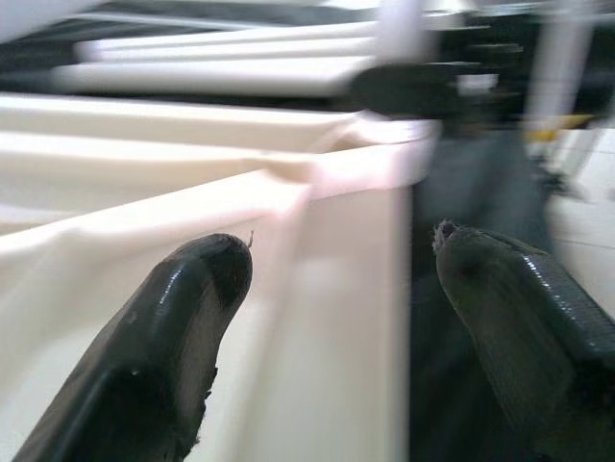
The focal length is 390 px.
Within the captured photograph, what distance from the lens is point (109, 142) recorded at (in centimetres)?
26.8

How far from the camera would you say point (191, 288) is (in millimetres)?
70

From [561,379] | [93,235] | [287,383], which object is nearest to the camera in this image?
[561,379]

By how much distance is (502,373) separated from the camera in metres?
0.073

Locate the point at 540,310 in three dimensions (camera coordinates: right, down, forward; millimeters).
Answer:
(37, 13, 63)

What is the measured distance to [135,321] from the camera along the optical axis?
0.199ft

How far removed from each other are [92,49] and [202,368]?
18.94 inches

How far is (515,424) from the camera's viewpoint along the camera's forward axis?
7.0 centimetres

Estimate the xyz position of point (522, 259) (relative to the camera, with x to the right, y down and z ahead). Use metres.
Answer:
(0.038, 0.005, 0.072)

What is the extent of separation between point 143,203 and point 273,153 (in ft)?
0.269

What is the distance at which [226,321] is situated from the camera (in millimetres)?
90

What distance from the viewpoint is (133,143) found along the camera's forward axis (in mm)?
265

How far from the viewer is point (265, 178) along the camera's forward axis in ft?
0.750

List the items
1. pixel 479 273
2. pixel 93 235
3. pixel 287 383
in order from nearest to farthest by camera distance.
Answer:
pixel 479 273 → pixel 287 383 → pixel 93 235

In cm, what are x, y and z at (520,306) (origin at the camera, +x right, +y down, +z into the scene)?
(3.6, 1.3, 6.7)

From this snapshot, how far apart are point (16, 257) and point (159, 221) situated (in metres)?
0.072

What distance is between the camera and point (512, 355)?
0.069m

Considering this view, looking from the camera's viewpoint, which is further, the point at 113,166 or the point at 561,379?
the point at 113,166

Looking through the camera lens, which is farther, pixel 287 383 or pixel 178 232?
pixel 178 232

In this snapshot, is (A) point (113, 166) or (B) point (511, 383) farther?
(A) point (113, 166)

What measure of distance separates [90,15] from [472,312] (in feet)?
3.369
